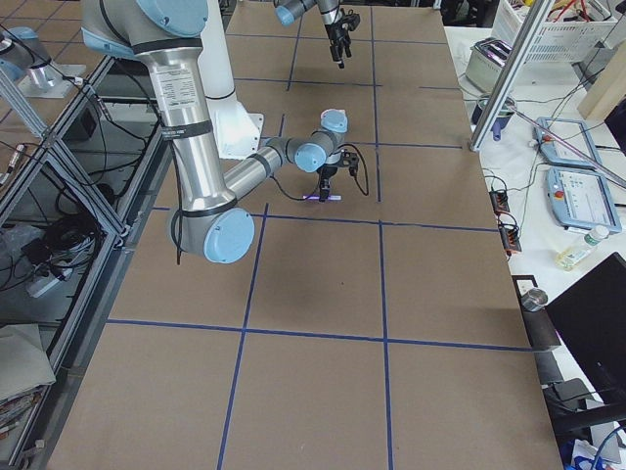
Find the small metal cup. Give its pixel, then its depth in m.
(534, 300), 1.087 m
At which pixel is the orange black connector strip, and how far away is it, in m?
(511, 235), 1.280 m
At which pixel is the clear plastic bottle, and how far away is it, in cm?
(569, 258), 120.8 cm
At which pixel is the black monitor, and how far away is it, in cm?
(589, 318), 85.8 cm
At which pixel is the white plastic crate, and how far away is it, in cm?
(569, 27), 183.1 cm
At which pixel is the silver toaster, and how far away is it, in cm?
(488, 57), 175.1 cm
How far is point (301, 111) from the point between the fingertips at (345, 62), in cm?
27.1
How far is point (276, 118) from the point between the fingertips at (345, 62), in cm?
37.6
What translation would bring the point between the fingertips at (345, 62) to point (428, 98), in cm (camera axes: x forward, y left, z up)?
11.3, -38.7, -11.2
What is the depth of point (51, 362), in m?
1.669
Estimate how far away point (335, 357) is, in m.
0.980
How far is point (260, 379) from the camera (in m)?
0.949
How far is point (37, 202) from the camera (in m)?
2.161
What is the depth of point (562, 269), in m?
1.250
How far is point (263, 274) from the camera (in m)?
1.124
